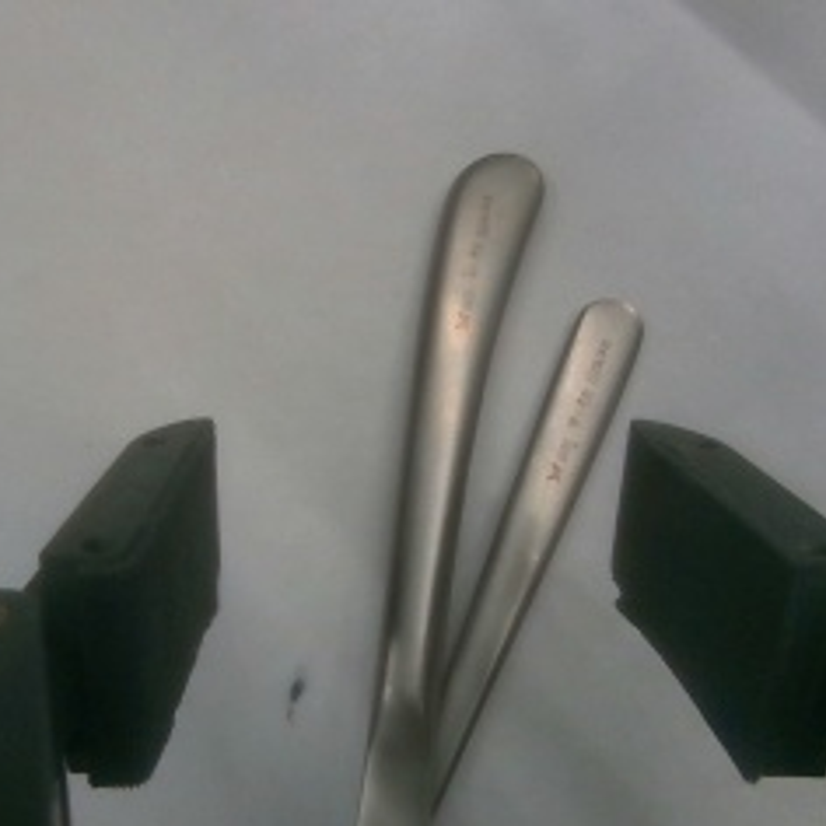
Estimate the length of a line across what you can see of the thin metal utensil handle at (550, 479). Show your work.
Physical size ≈ 9.5 cm
Endpoints: (437, 776), (619, 302)
Apparent size = √((619 - 437)² + (776 - 302)²) = 508 px
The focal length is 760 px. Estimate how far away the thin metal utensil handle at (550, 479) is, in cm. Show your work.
Depth = focal length · physical size / apparent size = 760 · 9.5 / 508 = 14.2 cm
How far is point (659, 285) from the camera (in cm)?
15.1
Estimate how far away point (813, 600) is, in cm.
6.6
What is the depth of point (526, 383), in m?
0.15
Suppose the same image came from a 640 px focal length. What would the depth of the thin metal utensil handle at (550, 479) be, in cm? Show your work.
Depth = focal length · physical size / apparent size = 640 · 9.5 / 508 = 12.0 cm
